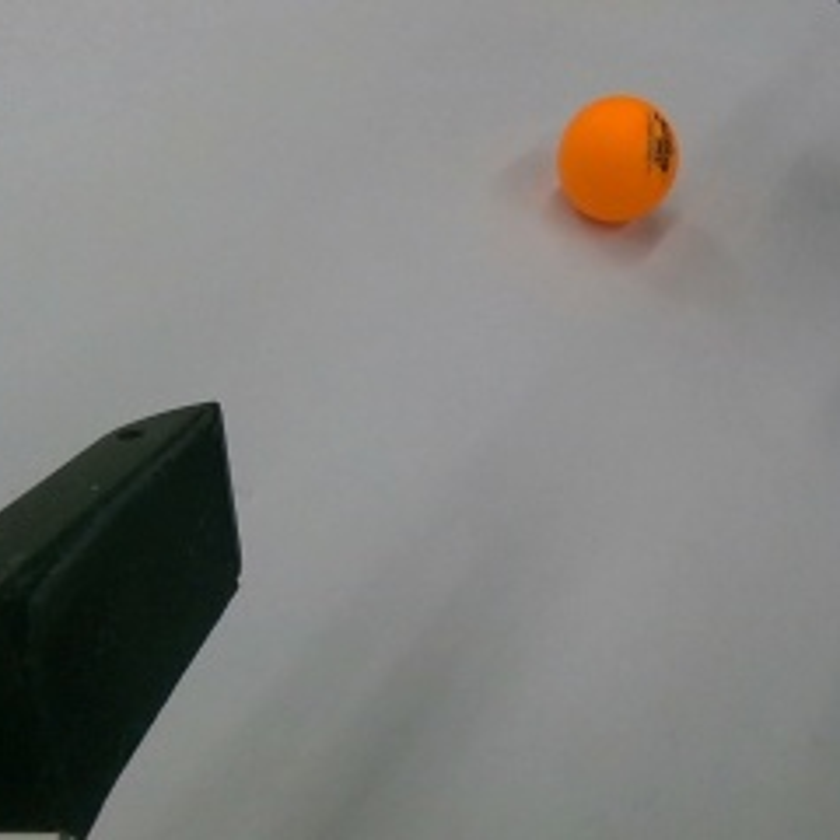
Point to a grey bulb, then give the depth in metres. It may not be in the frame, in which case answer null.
null

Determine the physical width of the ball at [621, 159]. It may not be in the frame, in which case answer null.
about 0.038 m

